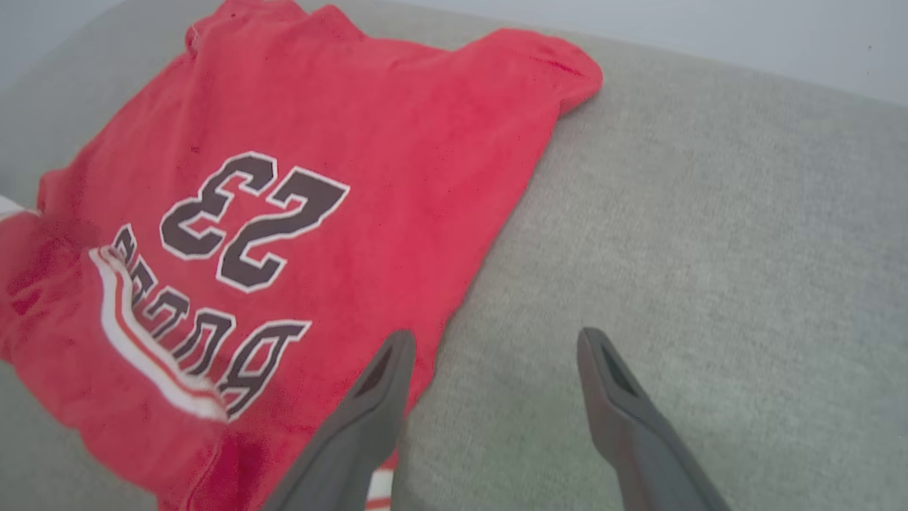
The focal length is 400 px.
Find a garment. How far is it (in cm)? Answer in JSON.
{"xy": [333, 124], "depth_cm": 26.0}
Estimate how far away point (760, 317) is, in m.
0.18
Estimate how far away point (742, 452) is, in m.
0.16
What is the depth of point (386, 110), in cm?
25.8
